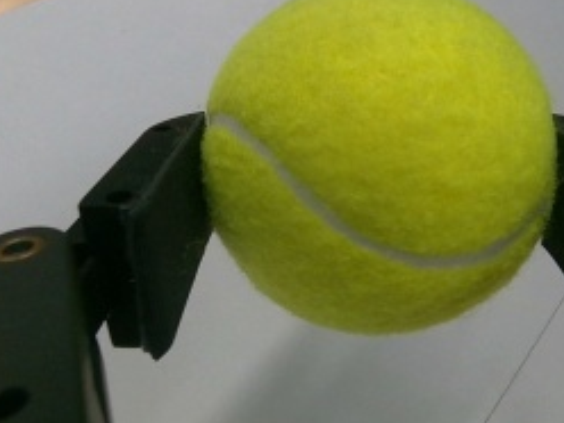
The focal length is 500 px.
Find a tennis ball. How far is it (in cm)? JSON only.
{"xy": [378, 137], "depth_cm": 7.8}
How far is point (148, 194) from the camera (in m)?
0.078
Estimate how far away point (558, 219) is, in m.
0.103
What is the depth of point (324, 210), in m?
0.083
